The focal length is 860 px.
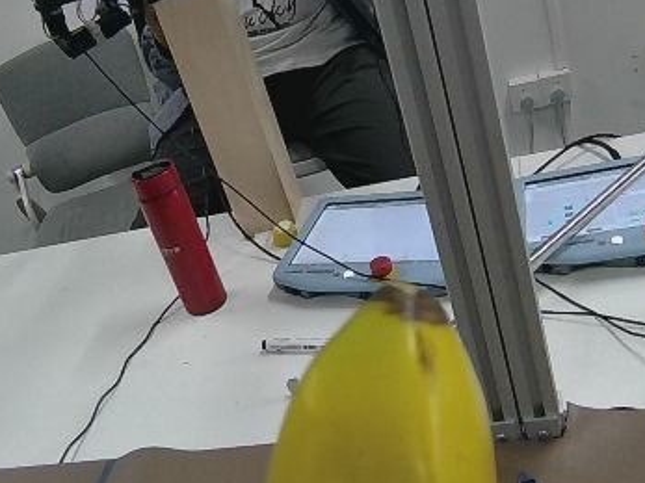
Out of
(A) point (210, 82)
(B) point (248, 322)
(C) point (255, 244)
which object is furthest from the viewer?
(C) point (255, 244)

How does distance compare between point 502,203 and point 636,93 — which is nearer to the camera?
point 502,203

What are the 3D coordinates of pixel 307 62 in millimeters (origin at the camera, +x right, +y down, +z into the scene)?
(-29, -344, 1653)

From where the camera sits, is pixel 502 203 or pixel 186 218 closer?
pixel 502 203

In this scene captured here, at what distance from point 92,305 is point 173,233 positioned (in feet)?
0.879

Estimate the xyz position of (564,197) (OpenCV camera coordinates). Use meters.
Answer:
(0.321, -0.058, 1.161)

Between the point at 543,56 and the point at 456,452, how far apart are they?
2506mm

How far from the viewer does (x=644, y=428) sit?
0.687m

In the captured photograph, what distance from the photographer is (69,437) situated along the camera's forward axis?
3.457ft

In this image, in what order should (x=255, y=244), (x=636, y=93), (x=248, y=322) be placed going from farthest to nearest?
(x=636, y=93), (x=255, y=244), (x=248, y=322)

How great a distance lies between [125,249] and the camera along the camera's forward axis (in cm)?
147.5

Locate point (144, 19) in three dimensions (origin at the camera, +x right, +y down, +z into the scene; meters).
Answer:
(-0.265, -0.330, 1.270)

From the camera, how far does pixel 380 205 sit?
129.2 centimetres

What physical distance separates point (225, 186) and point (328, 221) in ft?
0.591

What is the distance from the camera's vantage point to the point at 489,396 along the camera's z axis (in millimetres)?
683

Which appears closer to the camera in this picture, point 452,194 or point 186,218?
point 452,194

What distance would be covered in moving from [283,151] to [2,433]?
0.606m

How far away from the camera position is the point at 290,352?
3.531 ft

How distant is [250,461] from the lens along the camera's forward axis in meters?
0.782

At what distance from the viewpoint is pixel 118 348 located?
1.206 m

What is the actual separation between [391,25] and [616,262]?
0.608 metres

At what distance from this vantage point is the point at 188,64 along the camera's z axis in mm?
1254

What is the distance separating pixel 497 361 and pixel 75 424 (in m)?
0.628
